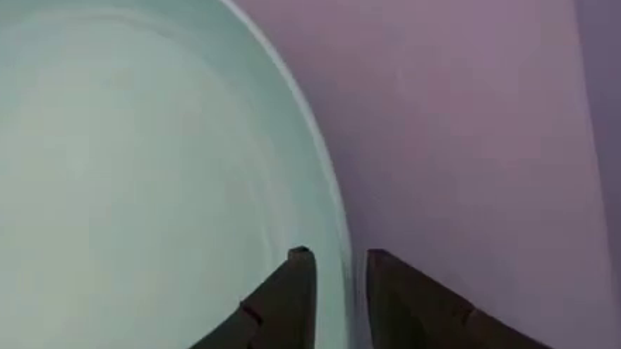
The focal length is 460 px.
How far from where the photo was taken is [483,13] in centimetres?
14.9

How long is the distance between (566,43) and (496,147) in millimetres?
37

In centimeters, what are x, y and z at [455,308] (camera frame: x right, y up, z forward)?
(2.3, -2.1, 7.3)

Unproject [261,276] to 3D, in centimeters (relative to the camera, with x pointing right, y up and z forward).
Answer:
(-1.5, -3.0, 13.4)

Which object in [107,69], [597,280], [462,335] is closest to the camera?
[462,335]

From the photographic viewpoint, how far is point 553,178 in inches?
5.29

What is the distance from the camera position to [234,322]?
6.7cm

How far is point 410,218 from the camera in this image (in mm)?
145

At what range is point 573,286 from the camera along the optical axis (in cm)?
12.8

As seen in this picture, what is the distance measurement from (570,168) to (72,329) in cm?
16.7

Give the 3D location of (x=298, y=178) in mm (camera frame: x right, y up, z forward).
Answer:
(-4, -1, 130)

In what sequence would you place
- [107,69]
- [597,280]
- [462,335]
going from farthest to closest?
[107,69] → [597,280] → [462,335]

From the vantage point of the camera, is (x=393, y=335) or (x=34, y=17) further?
(x=34, y=17)

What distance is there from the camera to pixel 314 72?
16.4 centimetres

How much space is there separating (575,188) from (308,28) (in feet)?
0.334

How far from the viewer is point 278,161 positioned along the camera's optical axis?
0.437 feet

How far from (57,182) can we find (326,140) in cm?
9.6

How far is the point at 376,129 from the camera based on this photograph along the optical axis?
153 mm

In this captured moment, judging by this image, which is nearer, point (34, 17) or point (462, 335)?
point (462, 335)

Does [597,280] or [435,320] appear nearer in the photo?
[435,320]

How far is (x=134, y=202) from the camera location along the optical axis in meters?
0.149

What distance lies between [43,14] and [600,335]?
20.1cm

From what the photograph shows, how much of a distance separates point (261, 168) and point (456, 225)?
6.2cm
